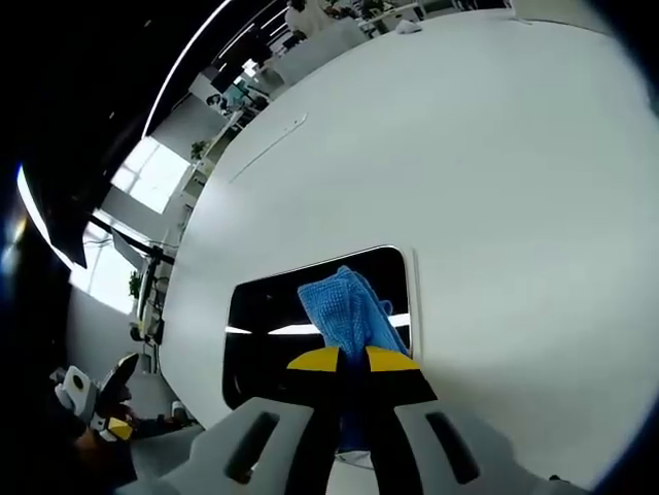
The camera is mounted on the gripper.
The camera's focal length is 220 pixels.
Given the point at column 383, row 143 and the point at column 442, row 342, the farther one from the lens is the point at column 383, row 143.
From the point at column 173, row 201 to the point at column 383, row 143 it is 546 cm.
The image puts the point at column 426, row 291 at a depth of 12 cm.
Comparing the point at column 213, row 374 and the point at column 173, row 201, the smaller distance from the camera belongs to the point at column 213, row 374.
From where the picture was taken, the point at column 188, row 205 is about 411 cm away.
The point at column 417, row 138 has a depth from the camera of 18 cm.
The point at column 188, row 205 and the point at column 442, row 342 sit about 555 cm from each other.
